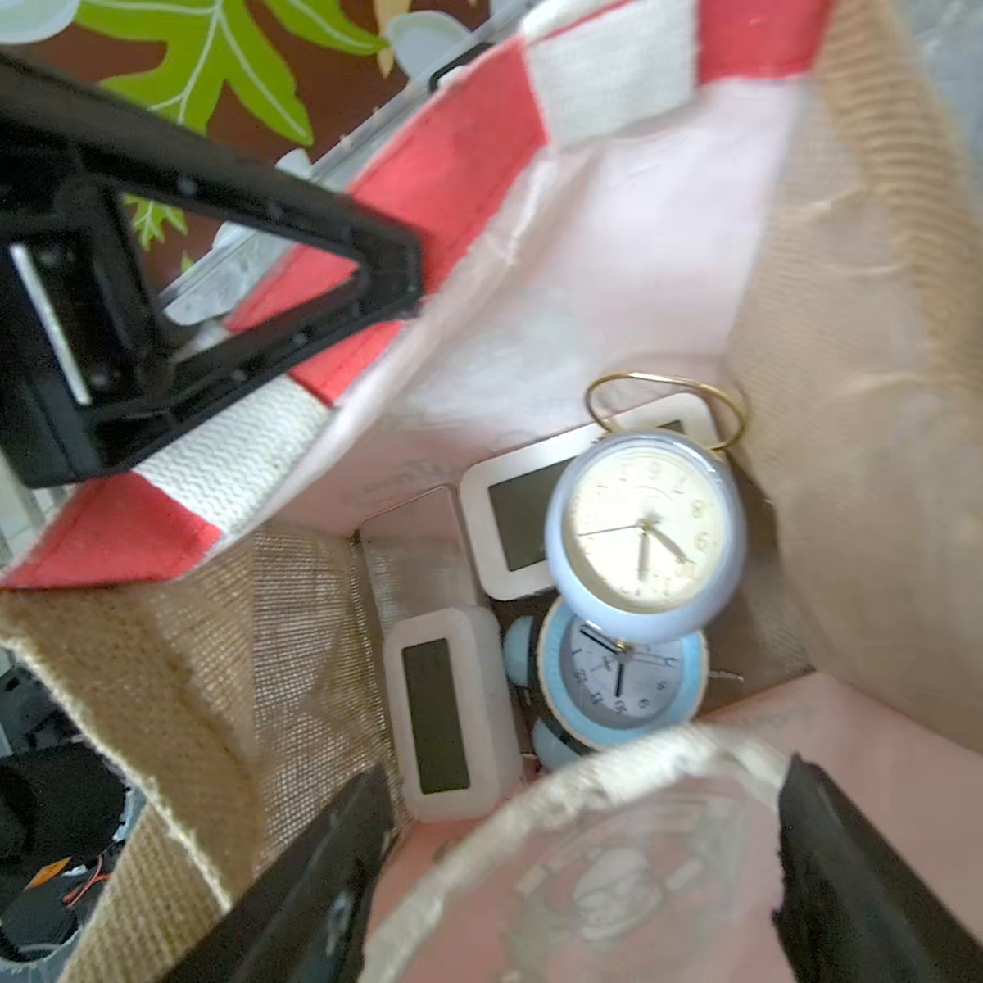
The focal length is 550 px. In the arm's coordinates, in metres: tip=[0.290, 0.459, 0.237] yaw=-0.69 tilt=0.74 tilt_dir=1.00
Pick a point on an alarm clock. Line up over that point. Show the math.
Alarm clock: at (645, 532)
Spot straight below the gripper: (615, 704)
Gap right in the image ~ 0.016 m
Gap up in the image ~ 0.068 m
Image right, in the arm's axes = (cos(yaw), sin(yaw)) = (cos(-0.69), sin(-0.69)) = (0.771, -0.637)
Image up, in the arm's axes = (-sin(yaw), cos(yaw)) = (0.637, 0.771)
Move = gap right * image right + gap up * image up = 0.016 * (0.771, -0.637) + 0.068 * (0.637, 0.771) = (0.056, 0.042) m
New position = tip + move = (0.290, 0.459) + (0.056, 0.042) = (0.346, 0.501) m
Distance to move = sqrt(0.056**2 + 0.042**2) = 0.070 m
Lined up before moving (within 0.02 m)? 0.070 >= 0.02, so no
